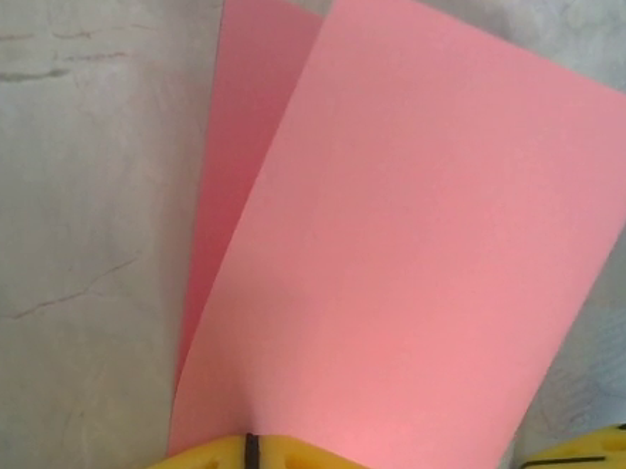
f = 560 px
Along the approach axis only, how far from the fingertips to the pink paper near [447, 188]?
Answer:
Approx. 3.7 centimetres.
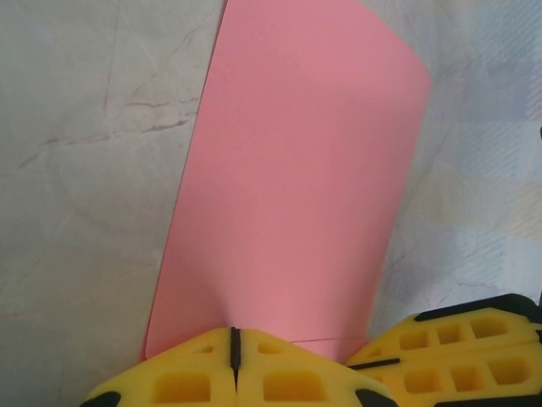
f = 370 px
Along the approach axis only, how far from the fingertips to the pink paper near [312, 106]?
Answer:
Approx. 3.7 centimetres.
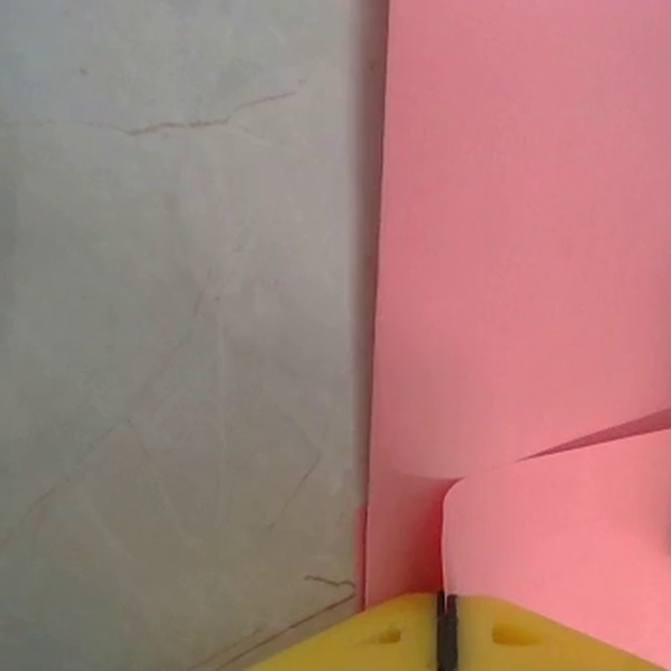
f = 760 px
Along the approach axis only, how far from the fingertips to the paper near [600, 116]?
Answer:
Approx. 3.8 centimetres.
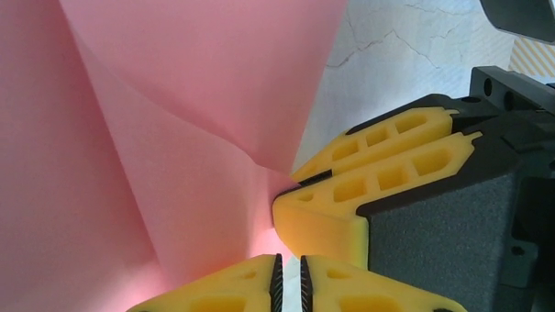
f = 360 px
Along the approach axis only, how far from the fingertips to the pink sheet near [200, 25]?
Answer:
Approx. 2.6 centimetres.
